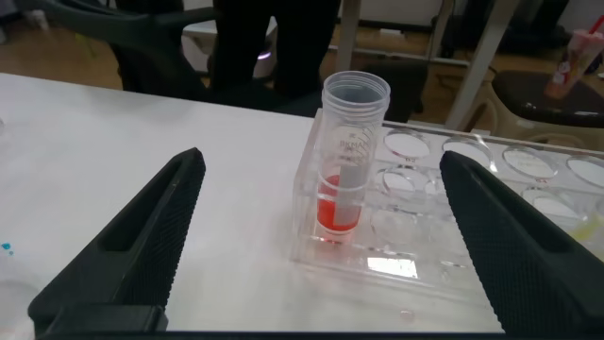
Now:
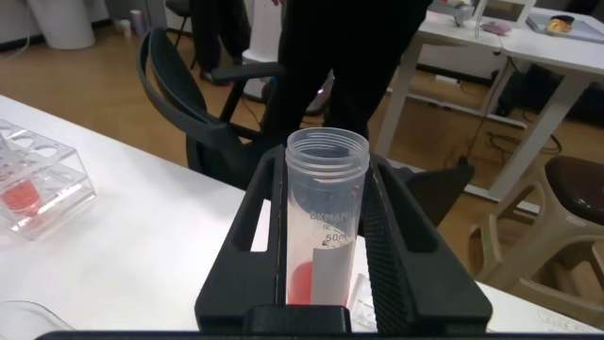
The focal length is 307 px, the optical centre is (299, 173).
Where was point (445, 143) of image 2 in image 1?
hidden
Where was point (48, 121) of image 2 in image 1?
out of view
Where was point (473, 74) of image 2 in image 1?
[414, 23]
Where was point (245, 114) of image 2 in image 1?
hidden
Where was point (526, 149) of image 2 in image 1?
[472, 76]
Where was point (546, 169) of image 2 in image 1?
[493, 85]
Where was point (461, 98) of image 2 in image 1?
[407, 47]
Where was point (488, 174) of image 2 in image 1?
[441, 112]
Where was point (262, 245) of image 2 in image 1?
[214, 140]
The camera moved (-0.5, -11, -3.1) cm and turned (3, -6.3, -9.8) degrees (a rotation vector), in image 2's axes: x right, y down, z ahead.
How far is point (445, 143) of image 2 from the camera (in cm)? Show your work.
Same point in image 1: hidden, so can't triangulate
Depth by eye ≈ 189.2 cm
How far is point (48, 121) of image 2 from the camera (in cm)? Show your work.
Same point in image 1: out of view, so can't triangulate
Depth by eye ≈ 49.2 cm
